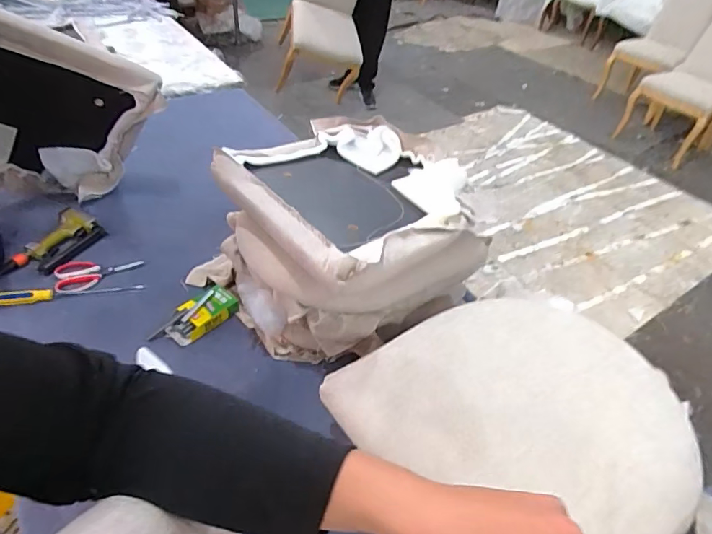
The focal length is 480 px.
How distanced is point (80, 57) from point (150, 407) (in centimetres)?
109.8

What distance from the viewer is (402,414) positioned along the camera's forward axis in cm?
70.2

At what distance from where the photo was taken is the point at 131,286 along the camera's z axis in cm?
112.7

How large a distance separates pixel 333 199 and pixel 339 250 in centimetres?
20.3

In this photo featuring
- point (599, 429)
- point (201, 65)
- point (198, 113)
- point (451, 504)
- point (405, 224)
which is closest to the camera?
point (451, 504)

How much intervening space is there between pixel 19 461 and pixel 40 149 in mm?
1232

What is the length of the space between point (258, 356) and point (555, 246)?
2143 mm

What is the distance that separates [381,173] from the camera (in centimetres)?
107.4

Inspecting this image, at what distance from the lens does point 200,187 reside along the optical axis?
4.844 feet

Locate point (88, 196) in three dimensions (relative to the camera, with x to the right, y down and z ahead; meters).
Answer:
(-0.771, -0.203, 1.374)

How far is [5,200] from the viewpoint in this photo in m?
1.317

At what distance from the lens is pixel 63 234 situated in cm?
120.5

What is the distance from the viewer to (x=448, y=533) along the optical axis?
29.3cm

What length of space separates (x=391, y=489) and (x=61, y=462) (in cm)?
24.1

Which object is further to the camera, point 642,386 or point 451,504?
point 642,386

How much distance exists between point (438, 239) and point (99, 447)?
2.251ft

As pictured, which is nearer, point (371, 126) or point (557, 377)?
point (557, 377)

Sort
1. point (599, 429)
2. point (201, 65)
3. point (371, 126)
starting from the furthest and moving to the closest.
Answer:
point (201, 65) > point (371, 126) > point (599, 429)

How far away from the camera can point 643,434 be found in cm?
66.5

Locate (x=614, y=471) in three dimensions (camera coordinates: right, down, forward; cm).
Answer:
(34.2, 27.0, 62.9)

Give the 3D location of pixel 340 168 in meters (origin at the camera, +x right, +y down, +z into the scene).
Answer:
(-0.036, -0.225, 1.096)

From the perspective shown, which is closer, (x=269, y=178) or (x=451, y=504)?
(x=451, y=504)

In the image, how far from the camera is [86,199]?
137.0cm
